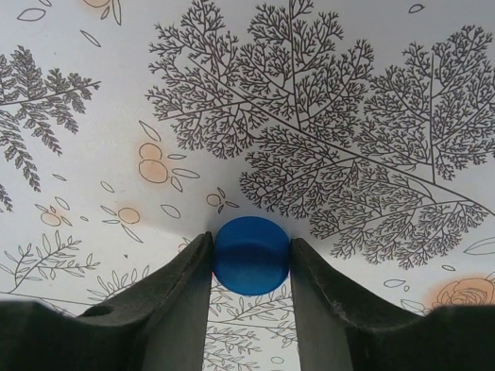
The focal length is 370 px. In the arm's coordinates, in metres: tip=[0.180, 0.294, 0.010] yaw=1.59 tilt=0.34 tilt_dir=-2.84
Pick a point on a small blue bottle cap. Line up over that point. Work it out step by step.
Small blue bottle cap: pixel (251, 256)
Where the gripper would land: (250, 243)
Gap right in the picture ≈ 0.001 m
Gap up in the picture ≈ 0.005 m (measured in the arm's xy plane; from this camera angle, the point appears below the landing spot)
Picture right, in the arm's axes = (cos(yaw), sin(yaw)) = (cos(1.59), sin(1.59)) = (-0.019, 1.000)
Picture up, in the arm's axes = (-sin(yaw), cos(yaw)) = (-1.000, -0.019)
Move = gap right × picture right + gap up × picture up = 0.001 × (-0.019, 1.000) + 0.005 × (-1.000, -0.019) = (-0.005, 0.001) m
Target = tip + move = (0.180, 0.294) + (-0.005, 0.001) = (0.175, 0.295) m
Length of the move = √((-0.005)² + 0.001²) = 0.005 m
Lined up already (within 0.02 m)? 0.005 < 0.02, so yes
